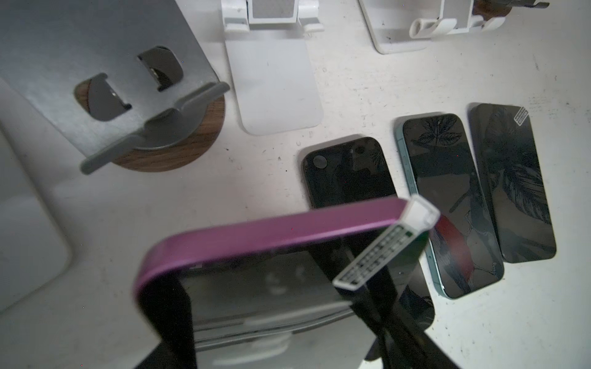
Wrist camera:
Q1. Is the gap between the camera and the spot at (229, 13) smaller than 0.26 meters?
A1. yep

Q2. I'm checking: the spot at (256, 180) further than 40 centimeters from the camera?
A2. nope

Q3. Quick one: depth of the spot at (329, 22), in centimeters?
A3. Its depth is about 19.8 centimeters.

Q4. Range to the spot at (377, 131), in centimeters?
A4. I'd estimate 18.9 centimeters.

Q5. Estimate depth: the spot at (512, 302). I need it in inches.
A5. It's about 7.4 inches away.

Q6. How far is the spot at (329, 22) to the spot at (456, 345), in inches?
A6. Roughly 11.2 inches.

